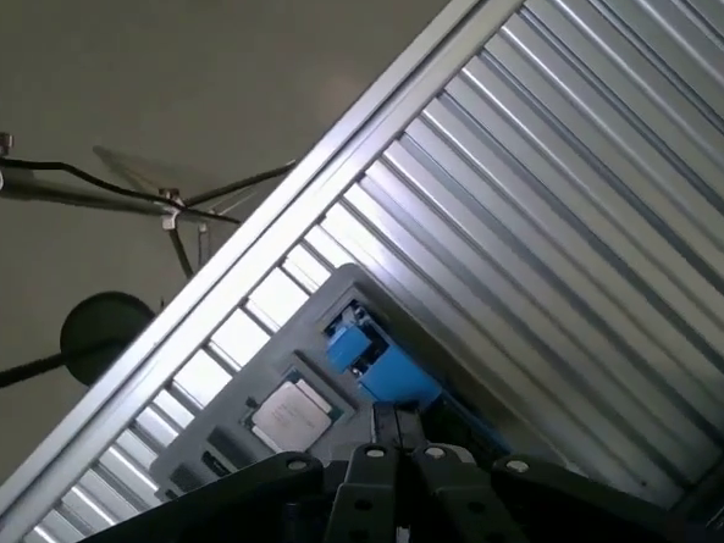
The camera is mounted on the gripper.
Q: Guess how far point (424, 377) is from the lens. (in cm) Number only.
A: 18
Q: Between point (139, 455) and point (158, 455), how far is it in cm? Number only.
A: 2
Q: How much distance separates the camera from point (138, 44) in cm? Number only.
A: 113
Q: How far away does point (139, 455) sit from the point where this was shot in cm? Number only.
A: 33
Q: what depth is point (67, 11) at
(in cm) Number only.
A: 114
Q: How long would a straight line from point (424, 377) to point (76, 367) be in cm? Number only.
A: 110
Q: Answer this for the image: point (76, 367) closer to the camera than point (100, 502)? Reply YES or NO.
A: NO
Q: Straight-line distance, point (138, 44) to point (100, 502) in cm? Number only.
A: 112
